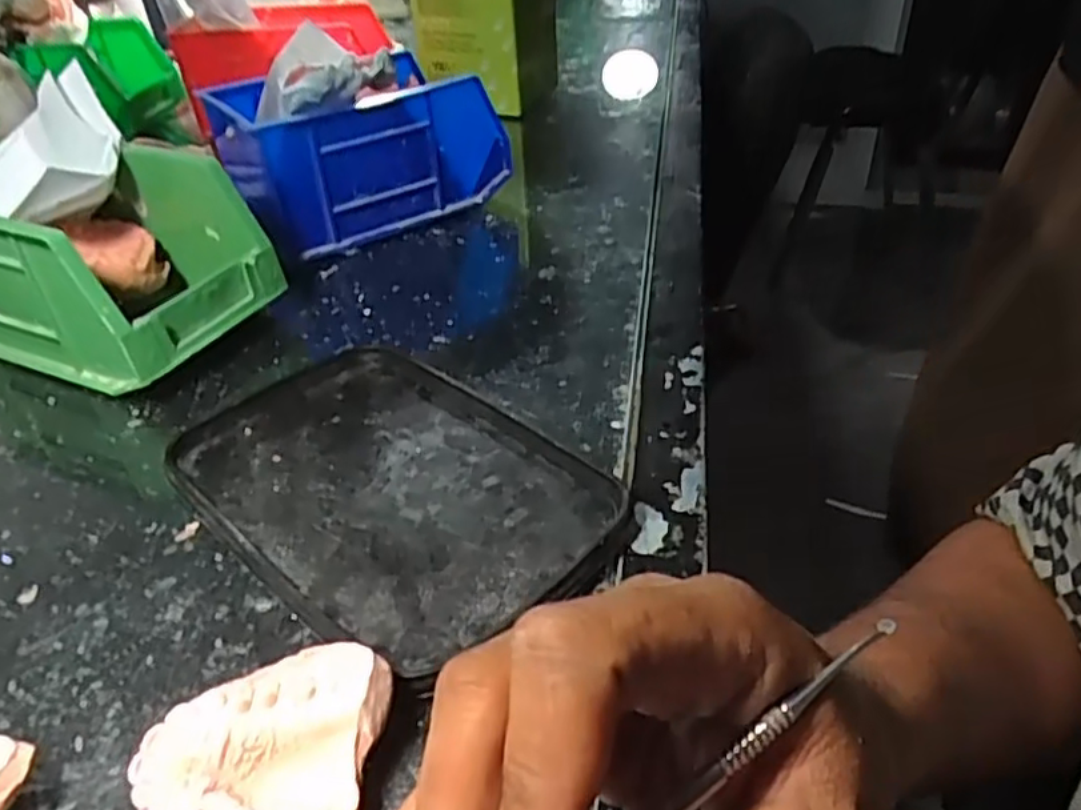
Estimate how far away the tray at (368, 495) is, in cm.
32.2
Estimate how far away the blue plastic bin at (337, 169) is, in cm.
52.8
